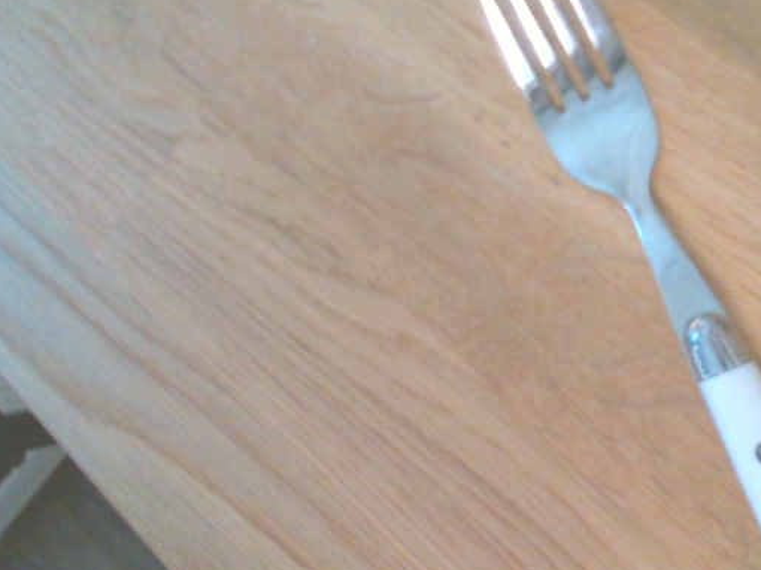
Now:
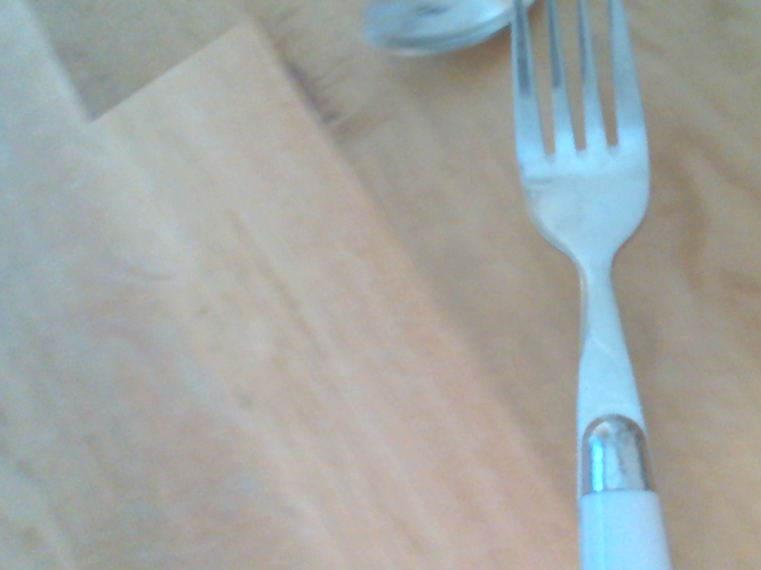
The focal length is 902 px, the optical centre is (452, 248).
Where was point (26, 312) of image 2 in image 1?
[314, 163]
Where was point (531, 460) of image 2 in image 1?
out of view
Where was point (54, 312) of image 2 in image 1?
[340, 155]
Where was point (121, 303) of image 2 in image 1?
[399, 130]
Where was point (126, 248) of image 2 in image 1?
[385, 78]
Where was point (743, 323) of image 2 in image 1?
out of view
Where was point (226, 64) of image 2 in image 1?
out of view
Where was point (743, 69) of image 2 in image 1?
out of view
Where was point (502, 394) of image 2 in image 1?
out of view
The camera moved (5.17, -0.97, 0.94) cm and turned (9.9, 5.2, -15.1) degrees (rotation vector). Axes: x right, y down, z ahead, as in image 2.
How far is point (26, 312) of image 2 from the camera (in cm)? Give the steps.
Match in image 1: (314, 163)
Lens distortion: small
Corrected for the turn = (314, 163) rotated by (-9.9, -5.2, 15.1) degrees = (237, 273)
Disparity in x = 237 - 26 = 211 px
Pixels from centre = 237 - 452 = -215 px
Depth = (focal length · move right - pixels from centre · move ahead) / disparity = (902 · 5.17 - (-215) · 0.94) / 211 = (4663.34 - (-202.1)) / 211 = 4865.44 / 211 = 23.1 cm
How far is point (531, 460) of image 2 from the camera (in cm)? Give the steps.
Match in image 1: out of view, so can't triangulate
Estimated depth ≈ 20.5 cm
